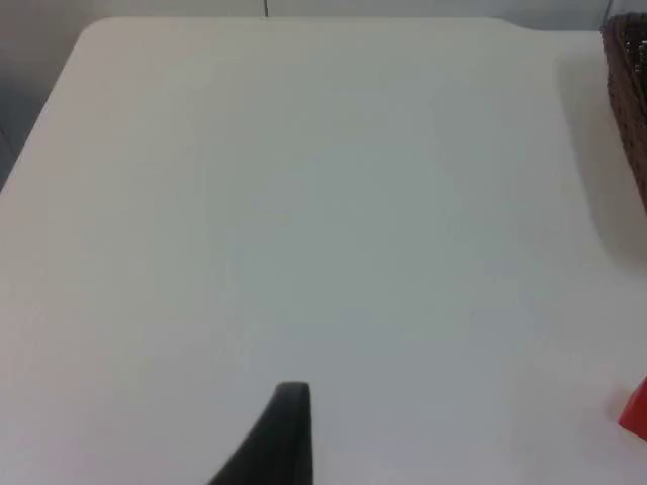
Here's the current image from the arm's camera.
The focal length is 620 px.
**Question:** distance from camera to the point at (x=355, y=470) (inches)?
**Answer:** 16.1

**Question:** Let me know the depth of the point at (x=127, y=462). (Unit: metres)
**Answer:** 0.413

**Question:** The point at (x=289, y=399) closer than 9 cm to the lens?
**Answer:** Nope

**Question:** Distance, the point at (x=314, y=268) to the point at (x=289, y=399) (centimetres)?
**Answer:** 38.0

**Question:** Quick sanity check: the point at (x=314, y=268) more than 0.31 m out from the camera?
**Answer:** Yep

